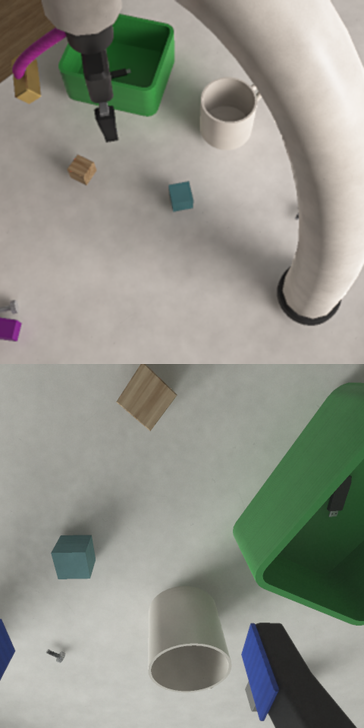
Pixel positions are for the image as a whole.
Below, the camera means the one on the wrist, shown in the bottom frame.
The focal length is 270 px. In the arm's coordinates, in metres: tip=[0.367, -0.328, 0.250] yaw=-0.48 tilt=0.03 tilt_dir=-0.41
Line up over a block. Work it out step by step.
Block: at (146, 396)
Going straight down, the gripper lands at: (142, 471)
Gap right in the picture ~ 0.005 m
Gap up in the picture ~ 0.062 m
Picture right, in the arm's axes = (cos(yaw), sin(yaw)) = (cos(-0.48), sin(-0.48)) = (0.887, -0.462)
Picture up, in the arm's axes = (-sin(yaw), cos(yaw)) = (0.462, 0.887)
Move = gap right * picture right + gap up * picture up = 0.005 * (0.887, -0.462) + 0.062 * (0.462, 0.887) = (0.033, 0.053) m
New position = tip + move = (0.367, -0.328) + (0.033, 0.053) = (0.400, -0.275) m
Length of the move = sqrt(0.033**2 + 0.053**2) = 0.062 m
Already lined up (within 0.02 m)? 0.062 >= 0.02, so no
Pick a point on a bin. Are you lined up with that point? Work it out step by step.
Bin: at (349, 543)
Going straight down, the gripper lands at: (142, 471)
Gap right in the picture ~ 0.224 m
Gap up in the picture ~ -0.076 m
Picture right, in the arm's axes = (cos(yaw), sin(yaw)) = (cos(-0.48), sin(-0.48)) = (0.887, -0.462)
Picture up, in the arm's axes = (-sin(yaw), cos(yaw)) = (0.462, 0.887)
Move = gap right * picture right + gap up * picture up = 0.224 * (0.887, -0.462) + (-0.076) * (0.462, 0.887) = (0.164, -0.171) m
New position = tip + move = (0.367, -0.328) + (0.164, -0.171) = (0.531, -0.499) m
Length of the move = sqrt(0.164**2 + (-0.171)**2) = 0.237 m
Lined up (within 0.02 m)? 0.237 >= 0.02, so no
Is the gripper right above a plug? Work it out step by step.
Plug: at (339, 497)
Going straight down, the gripper lands at: (142, 471)
Gap right in the picture ~ 0.188 m
Gap up in the picture ~ -0.021 m
Picture right, in the arm's axes = (cos(yaw), sin(yaw)) = (cos(-0.48), sin(-0.48)) = (0.887, -0.462)
Picture up, in the arm's axes = (-sin(yaw), cos(yaw)) = (0.462, 0.887)
Move = gap right * picture right + gap up * picture up = 0.188 * (0.887, -0.462) + (-0.021) * (0.462, 0.887) = (0.157, -0.105) m
New position = tip + move = (0.367, -0.328) + (0.157, -0.105) = (0.524, -0.433) m
Length of the move = sqrt(0.157**2 + (-0.105)**2) = 0.189 m
Lined up (within 0.02 m)? 0.189 >= 0.02, so no
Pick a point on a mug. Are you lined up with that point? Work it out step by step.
Mug: at (186, 626)
Going straight down, the gripper lands at: (142, 471)
Gap right in the picture ~ 0.043 m
Gap up in the picture ~ -0.140 m
Picture right, in the arm's axes = (cos(yaw), sin(yaw)) = (cos(-0.48), sin(-0.48)) = (0.887, -0.462)
Picture up, in the arm's axes = (-sin(yaw), cos(yaw)) = (0.462, 0.887)
Move = gap right * picture right + gap up * picture up = 0.043 * (0.887, -0.462) + (-0.140) * (0.462, 0.887) = (-0.027, -0.144) m
New position = tip + move = (0.367, -0.328) + (-0.027, -0.144) = (0.340, -0.472) m
Length of the move = sqrt((-0.027)**2 + (-0.144)**2) = 0.147 m
Lined up (within 0.02 m)? 0.147 >= 0.02, so no
